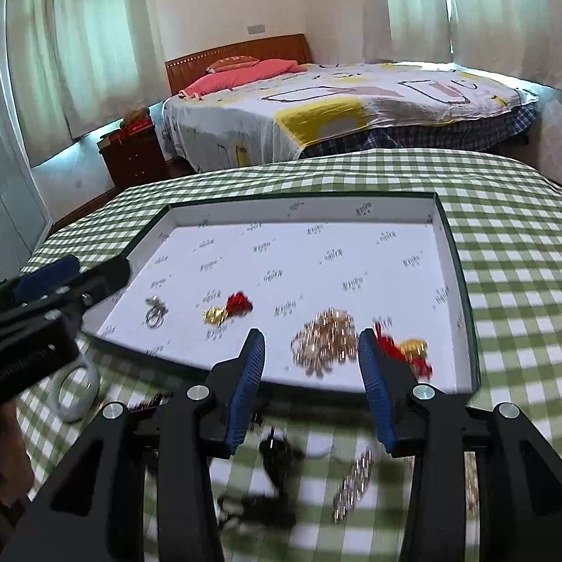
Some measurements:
Checking the gold pearl brooch against the shallow white tray, the one with less depth is the gold pearl brooch.
The true width of the gold pearl brooch is 4.9 centimetres.
